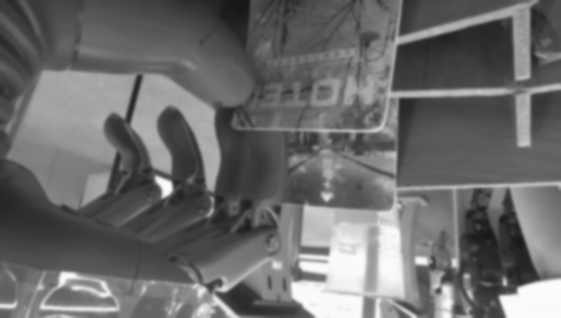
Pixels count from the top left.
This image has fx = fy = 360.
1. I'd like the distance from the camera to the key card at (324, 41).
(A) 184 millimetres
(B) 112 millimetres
B
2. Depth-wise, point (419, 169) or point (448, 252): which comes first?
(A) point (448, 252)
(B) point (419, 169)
B
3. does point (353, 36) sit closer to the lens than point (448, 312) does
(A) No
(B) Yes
B
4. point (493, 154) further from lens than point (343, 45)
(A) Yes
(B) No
A
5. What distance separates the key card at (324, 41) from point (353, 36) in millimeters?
9 millimetres
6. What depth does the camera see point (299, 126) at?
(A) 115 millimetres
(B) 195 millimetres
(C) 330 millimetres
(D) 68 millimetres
A
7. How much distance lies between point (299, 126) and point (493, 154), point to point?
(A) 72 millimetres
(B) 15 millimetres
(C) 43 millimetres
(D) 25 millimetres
A
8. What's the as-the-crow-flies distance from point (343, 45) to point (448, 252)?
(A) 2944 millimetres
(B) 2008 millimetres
B
